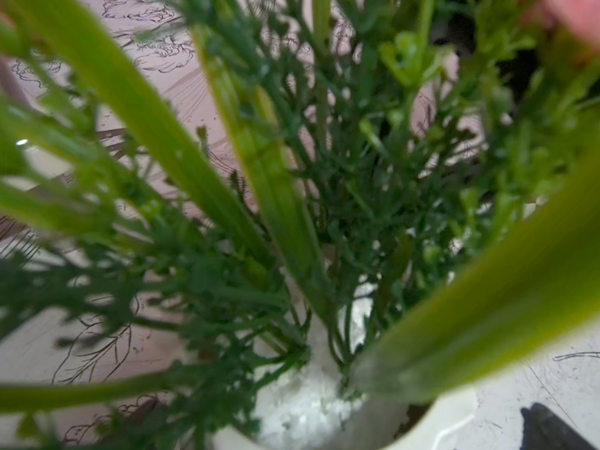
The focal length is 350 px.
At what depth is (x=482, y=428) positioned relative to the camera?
0.508ft

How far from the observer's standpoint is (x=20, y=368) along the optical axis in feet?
0.557

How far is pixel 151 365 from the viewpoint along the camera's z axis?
17.1 centimetres

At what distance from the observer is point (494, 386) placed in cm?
16.6

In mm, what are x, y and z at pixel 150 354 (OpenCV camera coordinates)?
(-66, 55, 174)

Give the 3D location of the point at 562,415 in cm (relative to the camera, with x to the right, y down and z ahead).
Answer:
(12.8, 8.7, 15.8)

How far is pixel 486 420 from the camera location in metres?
0.157

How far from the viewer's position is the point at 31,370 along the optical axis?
16.9cm

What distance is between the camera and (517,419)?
158 millimetres

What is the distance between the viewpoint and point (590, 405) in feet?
0.528

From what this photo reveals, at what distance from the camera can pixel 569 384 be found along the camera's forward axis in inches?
6.59
